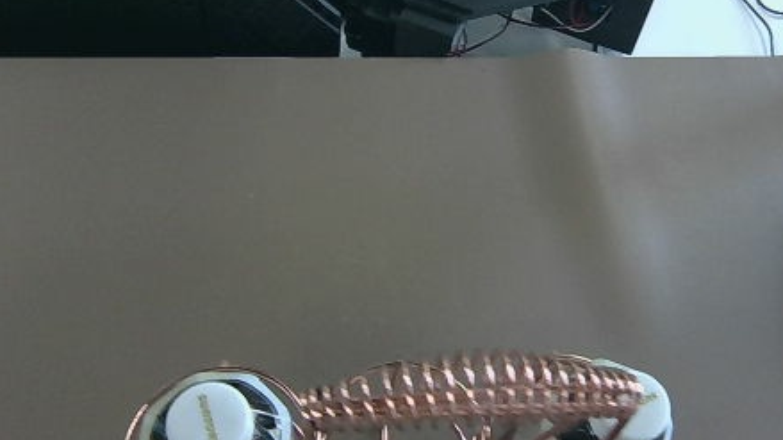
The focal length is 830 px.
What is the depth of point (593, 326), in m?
0.589
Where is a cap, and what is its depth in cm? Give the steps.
Pixel: (207, 414)
Endpoints: (166, 426), (254, 426)
Size in the image = 254 - 166 = 88 px
Physical size: about 3.0 cm
Depth = focal length * physical size / size in the image = 830 * 3.0 / 88 = 28.3 cm
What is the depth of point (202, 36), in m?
0.652
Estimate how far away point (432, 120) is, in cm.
64.9
